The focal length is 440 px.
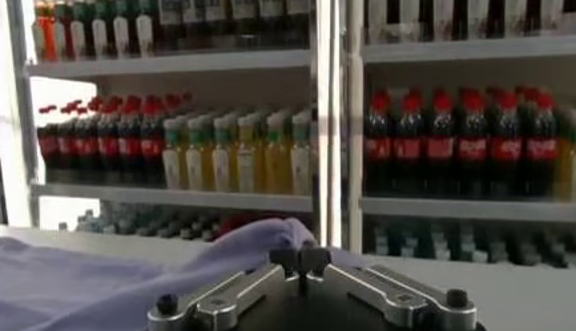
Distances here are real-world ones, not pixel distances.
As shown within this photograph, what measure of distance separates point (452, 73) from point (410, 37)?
305 mm

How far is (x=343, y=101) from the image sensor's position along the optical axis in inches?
39.46

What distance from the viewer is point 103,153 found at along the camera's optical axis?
124.9 centimetres

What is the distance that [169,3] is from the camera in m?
1.154

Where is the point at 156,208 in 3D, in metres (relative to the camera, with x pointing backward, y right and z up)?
(-1.472, -0.440, -0.142)

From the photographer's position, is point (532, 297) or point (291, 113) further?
point (291, 113)

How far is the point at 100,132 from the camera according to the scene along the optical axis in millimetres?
1237

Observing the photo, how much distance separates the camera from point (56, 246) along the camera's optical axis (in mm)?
603

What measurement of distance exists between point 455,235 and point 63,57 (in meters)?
1.211

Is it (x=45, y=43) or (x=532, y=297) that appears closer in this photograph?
(x=532, y=297)

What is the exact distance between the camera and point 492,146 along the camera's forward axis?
971 millimetres

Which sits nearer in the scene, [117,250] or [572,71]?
[117,250]

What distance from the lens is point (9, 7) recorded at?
1389 millimetres

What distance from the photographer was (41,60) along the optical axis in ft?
4.256

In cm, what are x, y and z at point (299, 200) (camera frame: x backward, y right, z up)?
(-107.4, 2.9, -8.4)

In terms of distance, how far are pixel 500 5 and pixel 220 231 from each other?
87.3 cm

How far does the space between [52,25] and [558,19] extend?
4.271 ft
